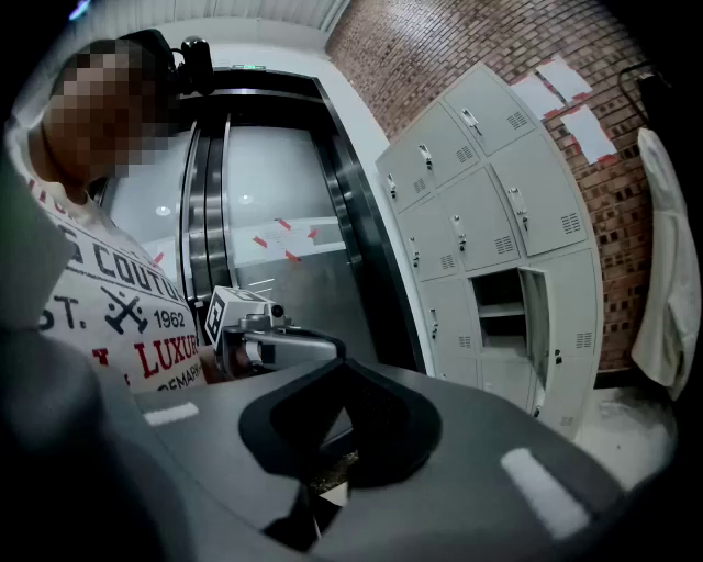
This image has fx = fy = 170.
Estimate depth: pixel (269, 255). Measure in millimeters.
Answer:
862 millimeters.
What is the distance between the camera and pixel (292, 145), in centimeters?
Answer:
106.0 centimeters.
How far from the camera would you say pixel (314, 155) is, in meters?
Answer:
1.128 meters.
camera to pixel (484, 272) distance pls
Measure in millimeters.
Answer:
648 millimeters.
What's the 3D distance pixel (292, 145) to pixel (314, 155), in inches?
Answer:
7.7 inches.
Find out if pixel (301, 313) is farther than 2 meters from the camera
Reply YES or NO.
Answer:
NO.
